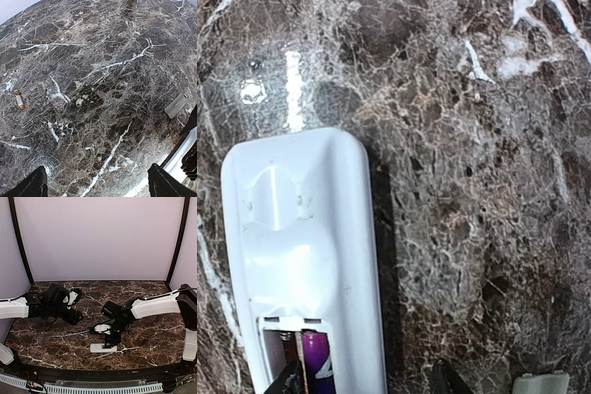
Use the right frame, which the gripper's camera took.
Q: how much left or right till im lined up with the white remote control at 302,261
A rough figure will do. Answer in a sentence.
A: Seen from the wrist camera, the white remote control at 302,261 is offset from the fingertips by 2 centimetres left.
